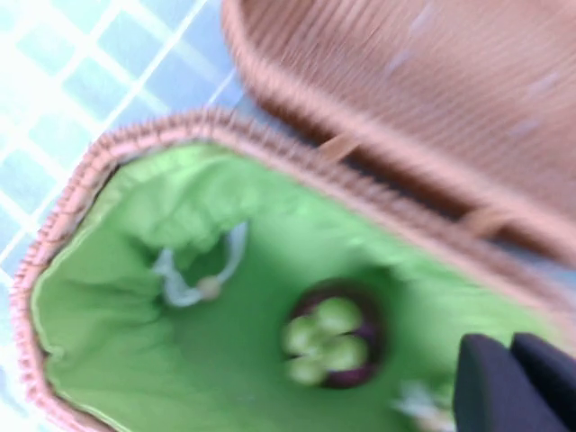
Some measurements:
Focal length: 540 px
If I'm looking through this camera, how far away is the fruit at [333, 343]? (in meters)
0.351 m
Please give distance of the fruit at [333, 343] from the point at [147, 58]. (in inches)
9.2 in
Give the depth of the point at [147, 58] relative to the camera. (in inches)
15.1 in
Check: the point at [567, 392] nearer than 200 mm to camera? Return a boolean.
True
